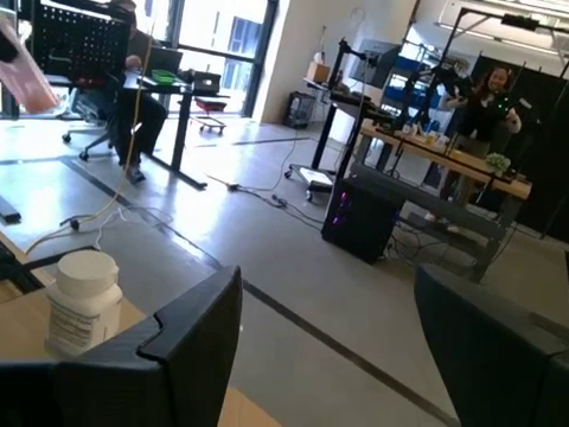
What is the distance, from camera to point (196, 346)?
6.9cm

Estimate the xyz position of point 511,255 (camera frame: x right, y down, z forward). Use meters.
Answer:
(2.127, 0.394, 3.499)

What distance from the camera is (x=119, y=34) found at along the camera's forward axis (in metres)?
2.194

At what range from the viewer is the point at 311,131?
230.22 inches

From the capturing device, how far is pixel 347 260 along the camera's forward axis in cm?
268.0

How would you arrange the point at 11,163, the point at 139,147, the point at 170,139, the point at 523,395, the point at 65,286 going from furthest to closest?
the point at 170,139, the point at 139,147, the point at 11,163, the point at 65,286, the point at 523,395

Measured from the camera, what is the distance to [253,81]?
5264mm

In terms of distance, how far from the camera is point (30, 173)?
259.8 cm

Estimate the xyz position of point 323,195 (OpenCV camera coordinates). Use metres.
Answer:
(0.372, -0.177, 3.669)

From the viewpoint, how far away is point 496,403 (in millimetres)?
70

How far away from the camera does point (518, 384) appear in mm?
63

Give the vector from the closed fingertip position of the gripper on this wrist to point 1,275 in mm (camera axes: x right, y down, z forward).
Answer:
(-427, 72, 460)

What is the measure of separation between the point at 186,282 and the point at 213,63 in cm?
350.5

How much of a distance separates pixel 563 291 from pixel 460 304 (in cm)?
386.9

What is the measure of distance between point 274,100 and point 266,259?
11.547ft

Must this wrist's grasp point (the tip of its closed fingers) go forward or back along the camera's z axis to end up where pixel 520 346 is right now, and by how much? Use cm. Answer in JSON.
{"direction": "back", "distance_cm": 4.6}

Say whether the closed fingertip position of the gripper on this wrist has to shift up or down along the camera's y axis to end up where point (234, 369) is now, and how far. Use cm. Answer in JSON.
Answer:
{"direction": "down", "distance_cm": 63.0}

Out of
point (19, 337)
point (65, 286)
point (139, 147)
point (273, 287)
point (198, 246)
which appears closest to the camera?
point (65, 286)

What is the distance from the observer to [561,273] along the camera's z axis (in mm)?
3447

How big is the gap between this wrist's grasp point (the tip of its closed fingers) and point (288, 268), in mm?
2311

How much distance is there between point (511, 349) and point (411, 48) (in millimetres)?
4750

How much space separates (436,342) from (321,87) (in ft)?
11.212

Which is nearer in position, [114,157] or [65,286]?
[65,286]

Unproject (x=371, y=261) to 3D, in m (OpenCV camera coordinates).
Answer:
(0.634, 0.347, 2.763)

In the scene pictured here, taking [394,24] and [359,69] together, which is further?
[394,24]

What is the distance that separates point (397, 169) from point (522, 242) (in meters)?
1.730

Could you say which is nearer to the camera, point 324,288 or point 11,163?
point 324,288
